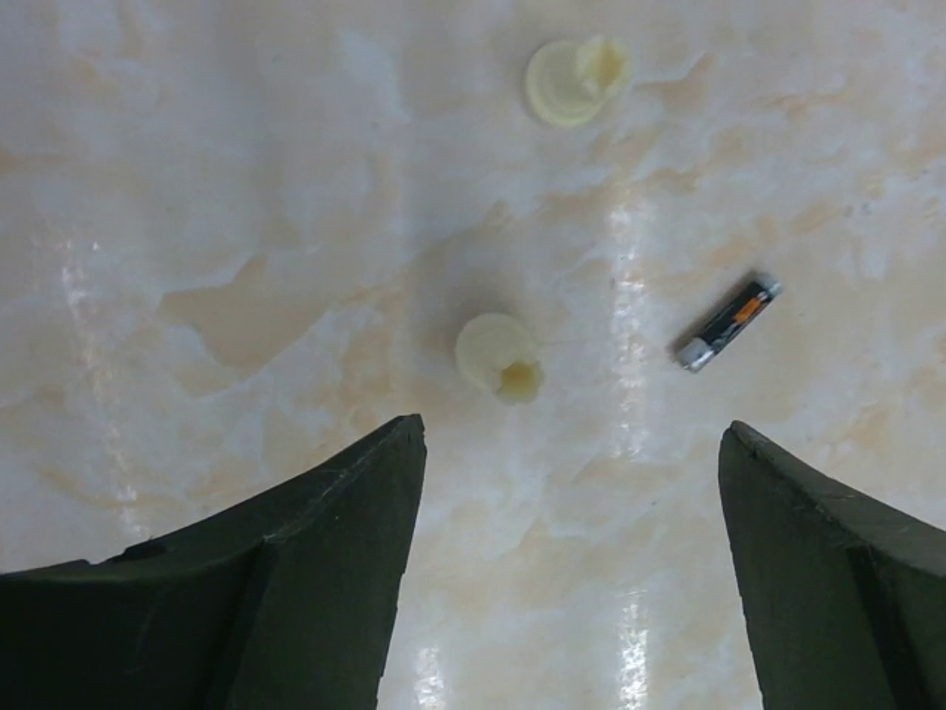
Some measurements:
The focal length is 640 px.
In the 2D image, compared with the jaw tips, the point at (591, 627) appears lower.
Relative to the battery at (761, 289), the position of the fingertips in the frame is lower.
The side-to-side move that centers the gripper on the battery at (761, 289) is 0.067m right.
